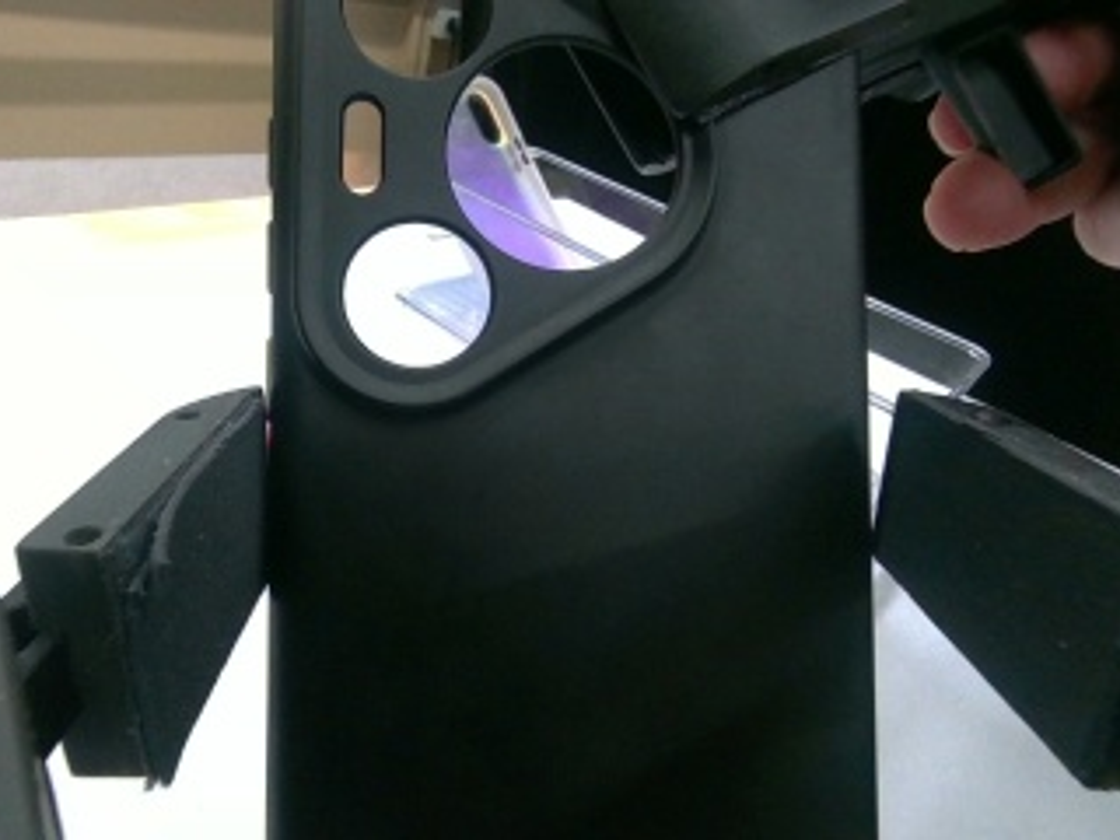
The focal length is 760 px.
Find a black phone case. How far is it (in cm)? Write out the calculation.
Position in the image: (572, 610)
Edges: (274, 420), (862, 420)
Size in pixels = 862 - 274 = 588 px
Physical size ≈ 7.0 cm
Depth = focal length × physical size / size in pixels = 760 × 7.0 / 588 = 9.0 cm
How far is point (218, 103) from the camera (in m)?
1.53
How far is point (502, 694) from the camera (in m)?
0.08
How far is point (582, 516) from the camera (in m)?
0.09
